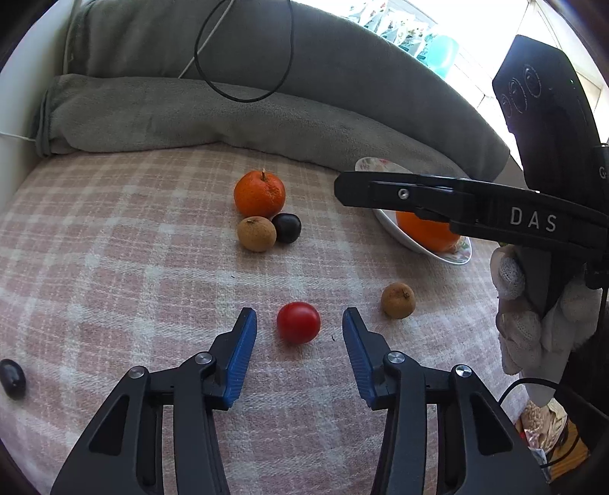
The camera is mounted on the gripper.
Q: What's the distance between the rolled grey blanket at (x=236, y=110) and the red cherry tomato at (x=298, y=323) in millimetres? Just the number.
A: 213
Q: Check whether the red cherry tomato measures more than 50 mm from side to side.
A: No.
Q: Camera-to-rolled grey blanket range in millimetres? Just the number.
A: 205
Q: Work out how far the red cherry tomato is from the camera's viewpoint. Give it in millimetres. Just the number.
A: 125
